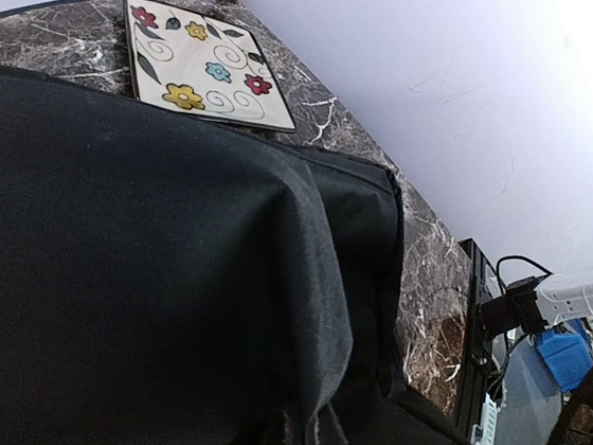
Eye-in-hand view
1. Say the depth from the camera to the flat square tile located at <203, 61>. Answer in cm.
41.1 cm.
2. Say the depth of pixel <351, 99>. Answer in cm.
68.5 cm.
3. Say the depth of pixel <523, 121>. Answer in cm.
56.6 cm.
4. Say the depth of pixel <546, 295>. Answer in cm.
42.4 cm.
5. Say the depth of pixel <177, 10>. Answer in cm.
41.5 cm.
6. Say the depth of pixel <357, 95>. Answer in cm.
67.8 cm.
